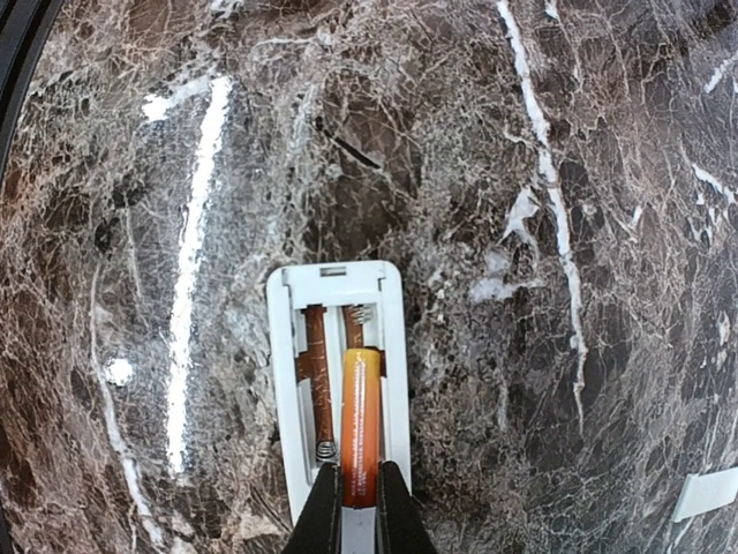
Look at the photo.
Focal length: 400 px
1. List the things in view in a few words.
Orange battery, open white device, black gripper, white piece at the edge
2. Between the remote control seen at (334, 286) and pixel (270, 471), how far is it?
Straight-line distance, pixel (270, 471) to the remote control seen at (334, 286): 6.8 cm.
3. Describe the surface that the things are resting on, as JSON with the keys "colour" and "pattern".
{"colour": "brown and grey", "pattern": "marbled with white veins"}
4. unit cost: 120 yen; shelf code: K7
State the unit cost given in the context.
The unit cost is 120 yen.
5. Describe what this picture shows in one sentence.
A black gripper holds an orange and yellow battery at the open battery compartment of a white device on a brown marbled surface.
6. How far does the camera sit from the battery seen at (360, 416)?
The scene depth at the battery seen at (360, 416) is 9.5 cm.
